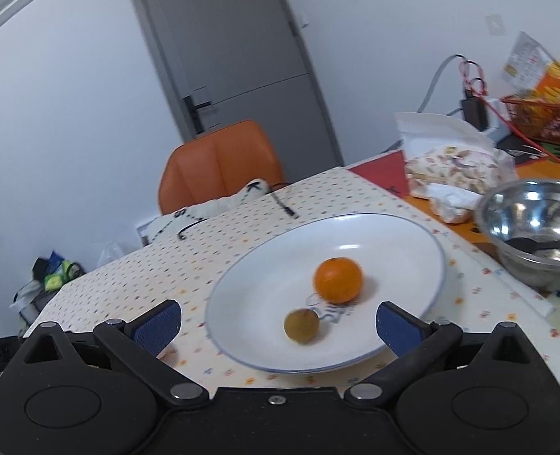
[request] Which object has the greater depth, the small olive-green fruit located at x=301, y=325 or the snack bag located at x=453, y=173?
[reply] the snack bag
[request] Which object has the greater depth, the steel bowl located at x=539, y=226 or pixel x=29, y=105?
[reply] pixel x=29, y=105
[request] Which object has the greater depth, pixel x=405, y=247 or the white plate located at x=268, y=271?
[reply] the white plate located at x=268, y=271
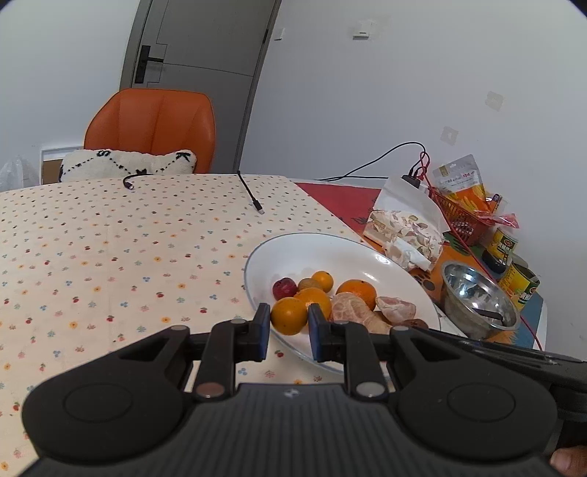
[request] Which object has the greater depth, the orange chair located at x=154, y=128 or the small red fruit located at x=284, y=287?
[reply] the orange chair
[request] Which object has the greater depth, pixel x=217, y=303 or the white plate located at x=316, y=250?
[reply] the white plate located at x=316, y=250
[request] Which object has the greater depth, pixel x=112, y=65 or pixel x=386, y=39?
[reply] pixel x=112, y=65
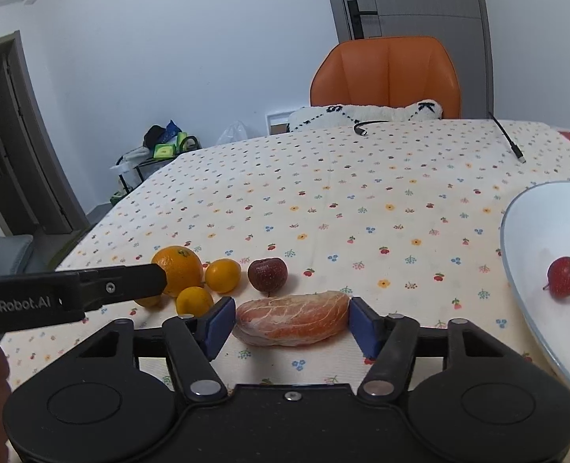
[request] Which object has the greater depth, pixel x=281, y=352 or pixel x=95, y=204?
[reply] pixel x=95, y=204
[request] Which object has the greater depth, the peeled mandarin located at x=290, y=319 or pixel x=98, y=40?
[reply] pixel x=98, y=40
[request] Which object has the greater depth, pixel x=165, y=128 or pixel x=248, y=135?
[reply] pixel x=165, y=128
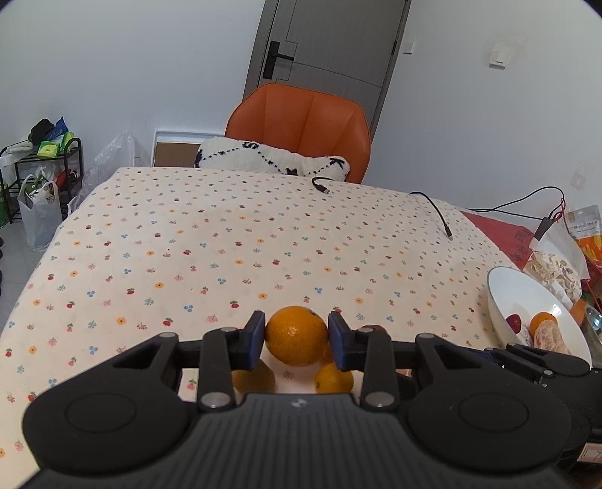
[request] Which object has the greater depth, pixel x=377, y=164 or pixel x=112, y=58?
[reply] pixel x=377, y=164
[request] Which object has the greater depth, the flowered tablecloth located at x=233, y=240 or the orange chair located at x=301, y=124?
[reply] the orange chair
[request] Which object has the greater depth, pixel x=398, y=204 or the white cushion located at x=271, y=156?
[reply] the white cushion located at x=271, y=156
